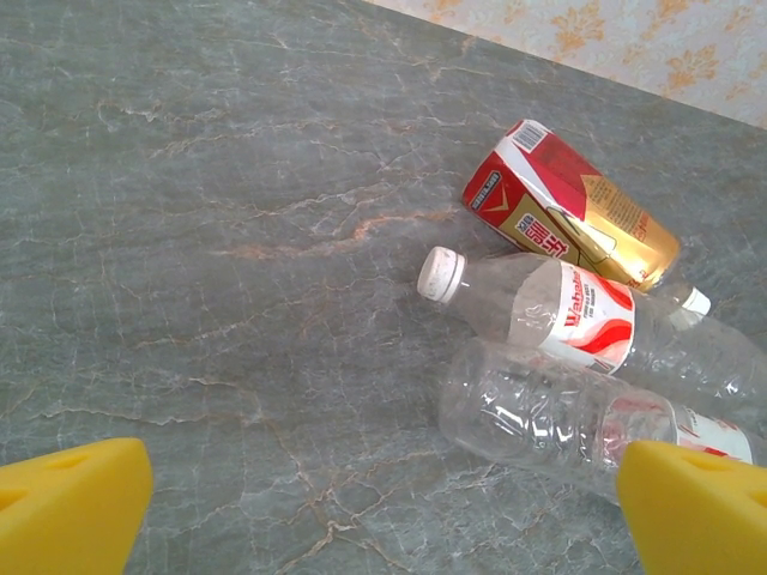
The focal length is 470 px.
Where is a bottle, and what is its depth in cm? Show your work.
Location: (533, 412)
Endpoints: (581, 486), (618, 380)
Span in the image = √((618 − 581)² + (486 − 380)²) = 112 px
Actual span ≈ 5.8 cm
Distance from the camera = focal length × actual span / span in the image = 470 × 5.8 / 112 = 24.3 cm
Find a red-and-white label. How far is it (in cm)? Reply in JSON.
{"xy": [592, 332], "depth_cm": 26.3}
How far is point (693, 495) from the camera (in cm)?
7.3
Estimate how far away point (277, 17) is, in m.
0.406
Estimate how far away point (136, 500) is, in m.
0.090
